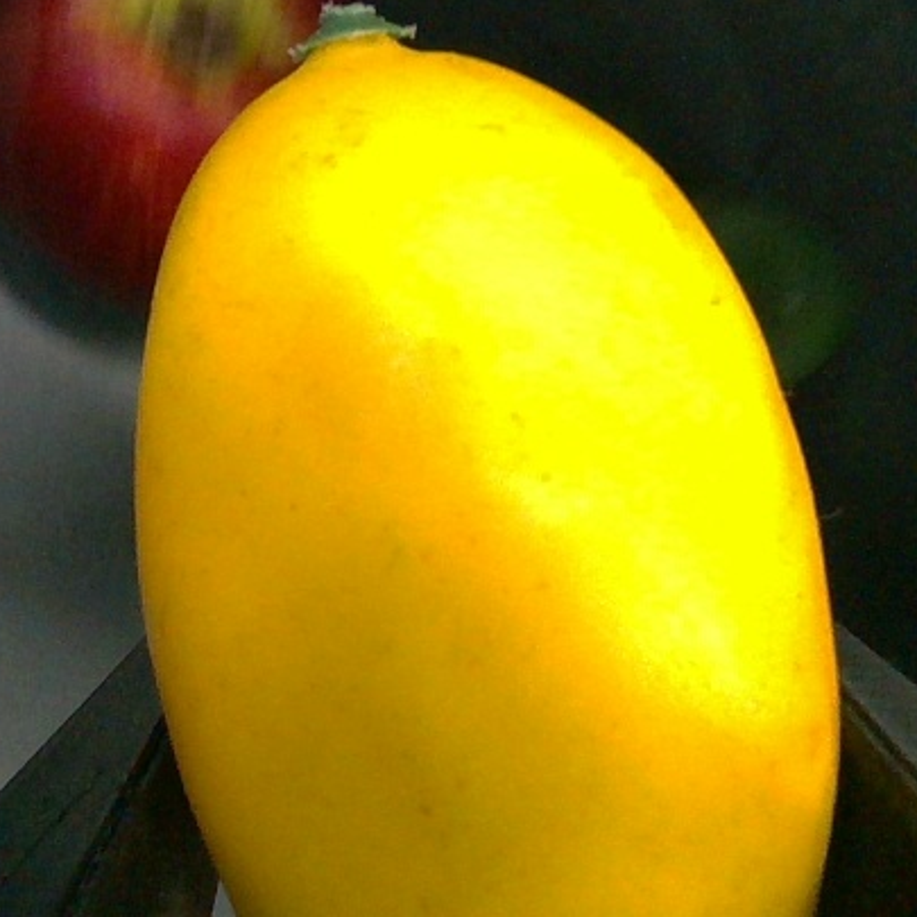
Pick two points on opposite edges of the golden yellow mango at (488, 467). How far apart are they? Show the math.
True size ≈ 5.3 cm
Endpoints: (136, 467), (804, 467)
Size in the image = 804 - 136 = 668 px
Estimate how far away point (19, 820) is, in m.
0.062
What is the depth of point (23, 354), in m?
0.205
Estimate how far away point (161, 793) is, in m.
0.068
